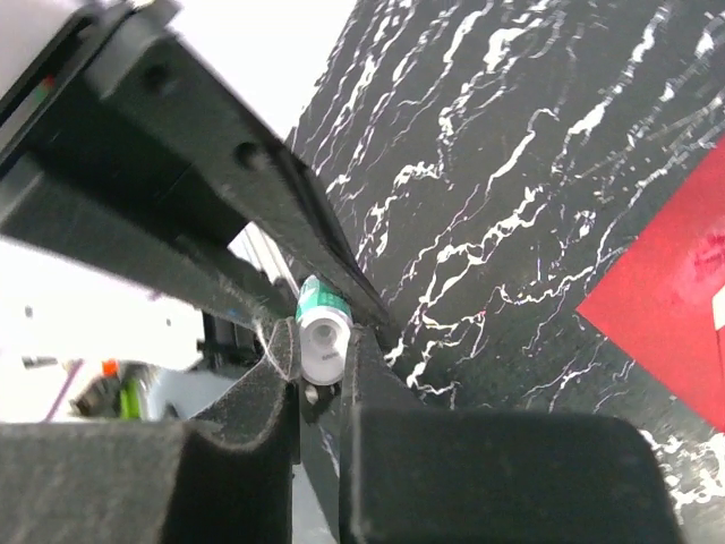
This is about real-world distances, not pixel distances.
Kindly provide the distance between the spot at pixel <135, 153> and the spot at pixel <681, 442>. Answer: 33.7 cm
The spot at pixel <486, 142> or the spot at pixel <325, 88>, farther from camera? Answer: the spot at pixel <325, 88>
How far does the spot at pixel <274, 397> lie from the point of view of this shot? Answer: 8.7 cm
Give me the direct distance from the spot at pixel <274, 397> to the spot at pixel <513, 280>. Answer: 34.6 cm
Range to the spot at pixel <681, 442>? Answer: 30.1 cm
